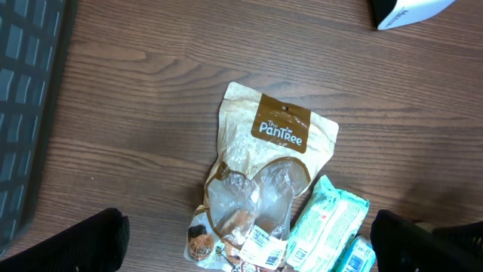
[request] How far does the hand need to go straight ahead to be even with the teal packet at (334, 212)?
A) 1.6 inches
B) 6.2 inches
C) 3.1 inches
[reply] B
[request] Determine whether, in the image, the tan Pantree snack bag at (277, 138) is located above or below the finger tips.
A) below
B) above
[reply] B
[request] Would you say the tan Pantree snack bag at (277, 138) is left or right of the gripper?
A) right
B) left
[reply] A
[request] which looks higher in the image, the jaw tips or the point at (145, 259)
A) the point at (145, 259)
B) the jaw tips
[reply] B
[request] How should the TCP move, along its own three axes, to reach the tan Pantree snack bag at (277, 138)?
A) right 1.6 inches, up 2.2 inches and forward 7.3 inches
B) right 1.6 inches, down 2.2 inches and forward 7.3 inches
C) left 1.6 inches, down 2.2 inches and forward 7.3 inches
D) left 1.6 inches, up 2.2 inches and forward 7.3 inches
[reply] B
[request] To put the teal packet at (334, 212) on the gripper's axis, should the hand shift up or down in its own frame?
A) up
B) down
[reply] B
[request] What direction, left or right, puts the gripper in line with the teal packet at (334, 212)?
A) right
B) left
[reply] A
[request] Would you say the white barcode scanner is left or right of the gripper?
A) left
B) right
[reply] B
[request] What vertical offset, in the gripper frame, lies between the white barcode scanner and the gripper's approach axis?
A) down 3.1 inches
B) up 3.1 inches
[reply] B
